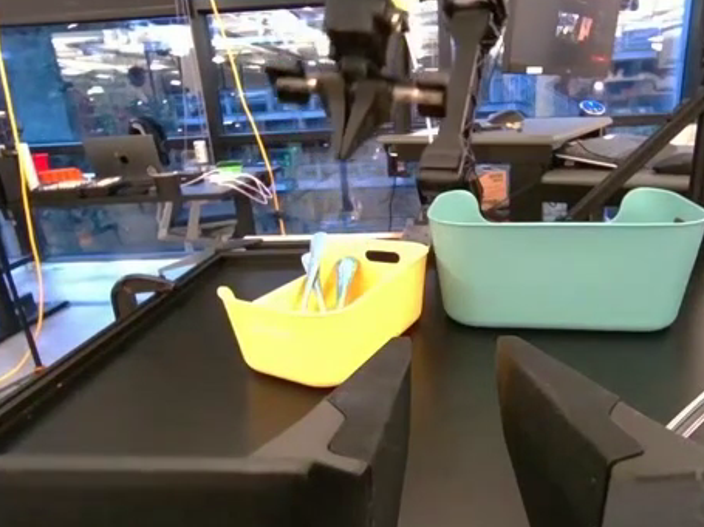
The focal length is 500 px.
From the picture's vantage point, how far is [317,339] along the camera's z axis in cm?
40.0

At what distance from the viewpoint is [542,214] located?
105.8 centimetres

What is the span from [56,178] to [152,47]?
1.485 m

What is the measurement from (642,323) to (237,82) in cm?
332.7

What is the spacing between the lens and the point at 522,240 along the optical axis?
0.452 m

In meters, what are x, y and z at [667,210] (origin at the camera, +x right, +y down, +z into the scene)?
(0.346, -0.058, 0.513)

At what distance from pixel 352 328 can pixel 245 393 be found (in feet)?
0.363

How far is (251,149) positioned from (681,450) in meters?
3.621

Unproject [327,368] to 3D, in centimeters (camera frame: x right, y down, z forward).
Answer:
(-1.9, 8.6, 41.4)

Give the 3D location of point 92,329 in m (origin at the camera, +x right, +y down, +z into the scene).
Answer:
(-1.312, 0.340, 2.680)

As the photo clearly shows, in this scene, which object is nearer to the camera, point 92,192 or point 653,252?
point 653,252

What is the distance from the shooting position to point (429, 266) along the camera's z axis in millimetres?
683

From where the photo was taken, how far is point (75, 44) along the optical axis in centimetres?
342.4

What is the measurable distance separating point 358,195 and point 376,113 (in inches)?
122.79

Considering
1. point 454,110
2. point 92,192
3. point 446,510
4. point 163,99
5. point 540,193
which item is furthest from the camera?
point 163,99

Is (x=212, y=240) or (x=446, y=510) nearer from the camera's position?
(x=446, y=510)

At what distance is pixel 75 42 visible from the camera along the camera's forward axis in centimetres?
342.4

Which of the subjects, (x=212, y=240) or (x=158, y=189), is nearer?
(x=158, y=189)

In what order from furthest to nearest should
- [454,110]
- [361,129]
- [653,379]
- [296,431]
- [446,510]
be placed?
[454,110]
[361,129]
[653,379]
[446,510]
[296,431]

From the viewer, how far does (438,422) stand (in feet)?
1.181

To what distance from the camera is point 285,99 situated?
0.526 meters

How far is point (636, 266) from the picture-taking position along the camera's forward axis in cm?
43.3

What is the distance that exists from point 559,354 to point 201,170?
213.7 centimetres
